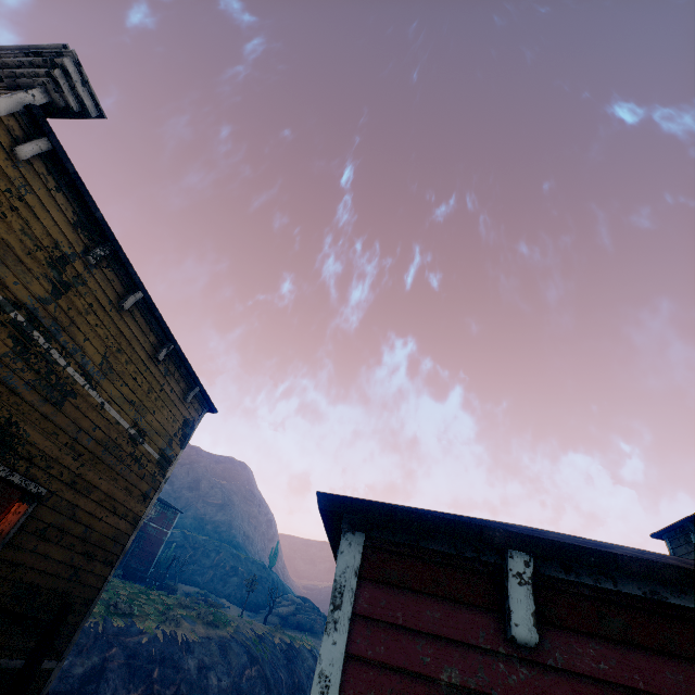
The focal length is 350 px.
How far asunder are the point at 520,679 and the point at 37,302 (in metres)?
7.53

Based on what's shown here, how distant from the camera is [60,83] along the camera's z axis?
5.32m

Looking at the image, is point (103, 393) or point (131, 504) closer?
point (103, 393)

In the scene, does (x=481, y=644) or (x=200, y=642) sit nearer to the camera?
(x=481, y=644)

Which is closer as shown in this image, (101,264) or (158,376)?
(101,264)

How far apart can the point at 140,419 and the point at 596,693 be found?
8.79 metres

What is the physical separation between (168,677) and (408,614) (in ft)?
84.4

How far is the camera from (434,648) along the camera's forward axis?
2.23 meters

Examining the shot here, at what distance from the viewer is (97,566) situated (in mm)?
7453

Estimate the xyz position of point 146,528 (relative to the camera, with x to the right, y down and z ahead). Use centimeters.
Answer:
(-2056, 1845, 3547)

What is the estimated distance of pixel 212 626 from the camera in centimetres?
2552

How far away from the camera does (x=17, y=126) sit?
5.05 metres

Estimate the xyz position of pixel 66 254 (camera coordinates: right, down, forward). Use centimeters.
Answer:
(-482, -159, 597)

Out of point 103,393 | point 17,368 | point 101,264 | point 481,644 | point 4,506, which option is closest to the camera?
point 481,644

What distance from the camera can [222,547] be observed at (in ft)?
173

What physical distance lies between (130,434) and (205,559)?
5304cm

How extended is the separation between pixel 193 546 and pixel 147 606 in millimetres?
31607

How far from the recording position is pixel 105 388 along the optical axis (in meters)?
7.09

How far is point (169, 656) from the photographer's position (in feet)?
66.1

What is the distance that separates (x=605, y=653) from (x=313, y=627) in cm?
5013

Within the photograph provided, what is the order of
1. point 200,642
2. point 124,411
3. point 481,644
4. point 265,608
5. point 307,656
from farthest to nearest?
1. point 265,608
2. point 307,656
3. point 200,642
4. point 124,411
5. point 481,644

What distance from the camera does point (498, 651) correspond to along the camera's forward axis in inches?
86.6

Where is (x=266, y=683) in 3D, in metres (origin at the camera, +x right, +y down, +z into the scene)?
(-5.50, 22.85, 23.62)
